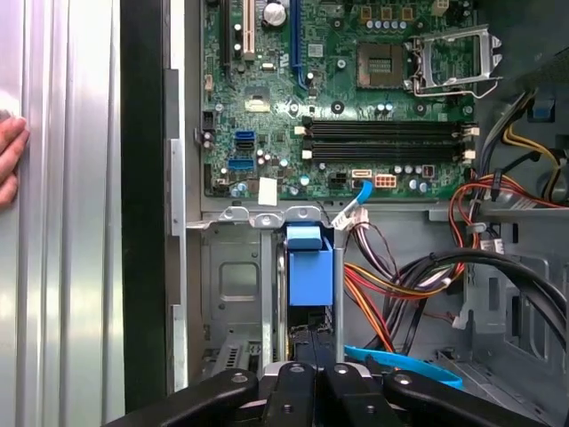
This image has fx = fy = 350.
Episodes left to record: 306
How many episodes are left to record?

306 episodes

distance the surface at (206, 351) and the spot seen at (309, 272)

about 0.192 metres

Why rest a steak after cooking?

Resting helps the meat keep more of its juices when it is cut.

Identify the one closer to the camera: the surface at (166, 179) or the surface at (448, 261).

the surface at (166, 179)

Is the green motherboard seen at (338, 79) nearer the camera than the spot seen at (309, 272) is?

no

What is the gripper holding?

Nothing can clearly be seen in its grip.

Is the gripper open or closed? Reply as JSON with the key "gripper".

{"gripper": "closed"}

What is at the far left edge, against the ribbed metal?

It is part of a person's hand, with the fingers showing.

